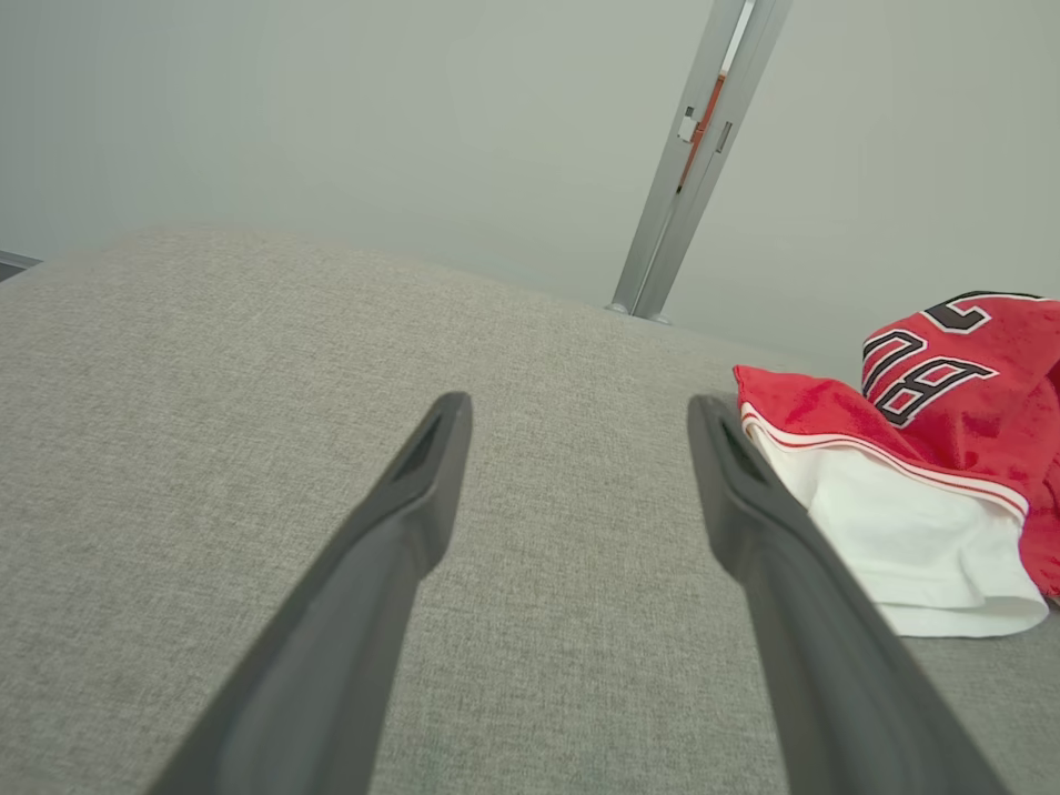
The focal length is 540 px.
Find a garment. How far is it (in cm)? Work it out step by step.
Pixel: (985, 473)
Edge pixels: (920, 312), (1021, 629)
Span in the image = √((1021 − 920)² + (629 − 312)²) = 333 px
Physical span ≈ 19.0 cm
Distance = focal length × physical span / span in the image = 540 × 19.0 / 333 = 30.8 cm
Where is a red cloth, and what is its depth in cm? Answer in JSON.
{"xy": [1003, 401], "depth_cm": 29.5}
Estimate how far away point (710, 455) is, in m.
0.089
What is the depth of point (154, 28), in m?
0.601
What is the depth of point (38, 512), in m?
0.181
